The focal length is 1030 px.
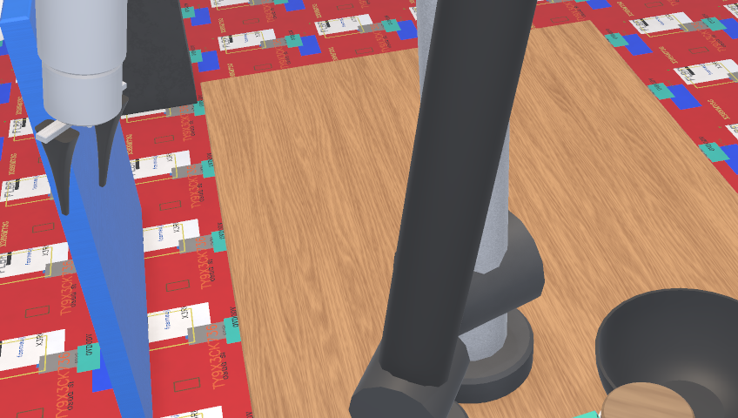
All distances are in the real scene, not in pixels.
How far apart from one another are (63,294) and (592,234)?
1595 mm

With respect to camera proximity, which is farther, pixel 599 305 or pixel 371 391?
pixel 599 305

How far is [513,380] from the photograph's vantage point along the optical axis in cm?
99.8

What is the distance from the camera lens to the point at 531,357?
101.7 cm

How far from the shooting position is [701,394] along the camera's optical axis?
0.988m

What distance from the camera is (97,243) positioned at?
176.5 centimetres

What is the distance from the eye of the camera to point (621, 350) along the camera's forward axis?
1.001m

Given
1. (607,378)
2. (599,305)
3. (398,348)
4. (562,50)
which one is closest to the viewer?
(398,348)

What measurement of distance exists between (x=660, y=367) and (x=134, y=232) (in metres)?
1.622

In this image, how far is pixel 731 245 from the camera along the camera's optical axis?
1165 millimetres

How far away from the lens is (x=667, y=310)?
3.318 ft

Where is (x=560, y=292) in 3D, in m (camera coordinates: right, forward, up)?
(0.207, 1.122, -0.090)

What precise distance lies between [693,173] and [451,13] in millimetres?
730

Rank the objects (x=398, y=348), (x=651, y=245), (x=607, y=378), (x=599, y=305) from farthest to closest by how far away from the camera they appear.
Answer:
(x=651, y=245), (x=599, y=305), (x=607, y=378), (x=398, y=348)

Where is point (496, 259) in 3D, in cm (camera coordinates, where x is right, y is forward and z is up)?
(11.5, 93.5, -4.5)

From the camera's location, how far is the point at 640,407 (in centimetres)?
82.6

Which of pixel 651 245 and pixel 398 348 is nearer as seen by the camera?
pixel 398 348

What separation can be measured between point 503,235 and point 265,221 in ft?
1.343

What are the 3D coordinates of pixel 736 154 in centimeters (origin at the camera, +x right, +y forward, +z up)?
(96.5, 271.4, 14.3)

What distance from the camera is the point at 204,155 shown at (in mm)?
2874

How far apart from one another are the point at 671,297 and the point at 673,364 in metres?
0.067

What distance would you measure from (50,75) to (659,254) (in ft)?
2.267

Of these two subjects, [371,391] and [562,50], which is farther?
[562,50]
